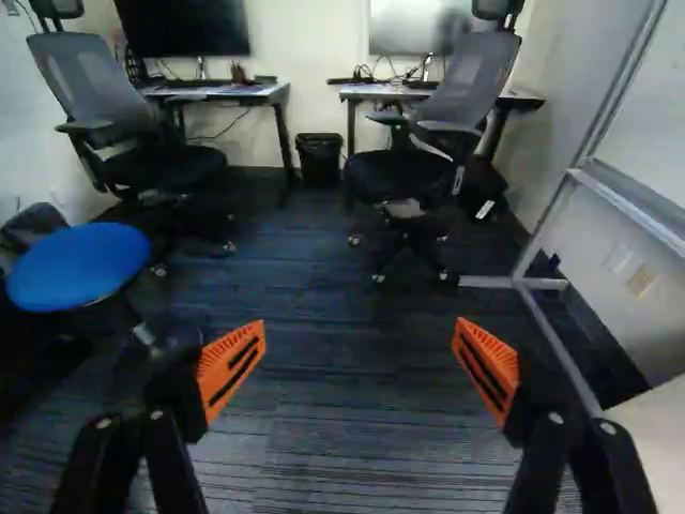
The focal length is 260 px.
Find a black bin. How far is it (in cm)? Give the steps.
Pixel: (317, 149)
Opposite edges: (301, 160), (338, 160)
Span in pixels = 338 - 301 = 37 px
Real span ≈ 31.7 cm
Distance = focal length * real span / span in pixels = 260 * 31.7 / 37 = 222.8 cm
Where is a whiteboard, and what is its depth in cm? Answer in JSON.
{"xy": [643, 144], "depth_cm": 68.8}
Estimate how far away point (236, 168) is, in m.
2.499
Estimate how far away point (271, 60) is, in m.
1.891
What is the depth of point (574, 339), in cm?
113.8
